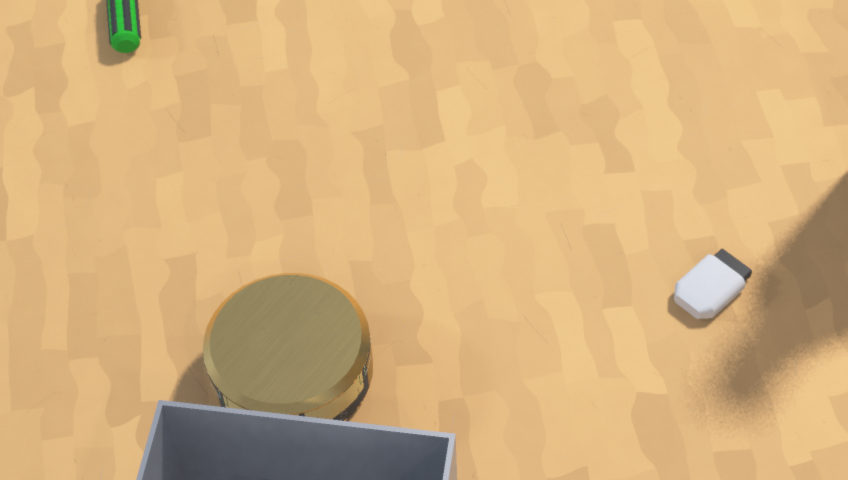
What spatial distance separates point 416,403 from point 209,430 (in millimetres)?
115

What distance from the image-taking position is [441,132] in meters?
0.94

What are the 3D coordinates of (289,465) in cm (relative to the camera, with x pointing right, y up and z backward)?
(-6.6, -11.0, -79.0)

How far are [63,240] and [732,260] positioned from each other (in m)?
0.37

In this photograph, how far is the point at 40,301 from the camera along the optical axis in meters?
0.88

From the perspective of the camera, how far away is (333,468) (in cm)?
78.5

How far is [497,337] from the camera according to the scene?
0.85 meters

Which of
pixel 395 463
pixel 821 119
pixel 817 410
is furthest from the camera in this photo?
pixel 821 119

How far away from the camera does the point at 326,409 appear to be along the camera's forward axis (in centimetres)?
80.2

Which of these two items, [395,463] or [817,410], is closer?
[395,463]

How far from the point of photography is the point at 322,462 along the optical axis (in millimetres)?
782

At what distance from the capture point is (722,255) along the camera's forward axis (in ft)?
2.85

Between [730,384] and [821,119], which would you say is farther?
[821,119]

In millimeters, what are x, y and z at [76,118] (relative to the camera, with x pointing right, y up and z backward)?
(-205, 72, -952)

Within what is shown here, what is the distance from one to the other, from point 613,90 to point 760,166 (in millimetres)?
99

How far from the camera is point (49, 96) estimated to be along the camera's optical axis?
3.161 feet

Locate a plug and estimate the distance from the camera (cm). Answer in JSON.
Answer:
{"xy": [711, 284], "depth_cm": 85.5}

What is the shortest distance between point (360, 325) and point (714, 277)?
0.629 feet
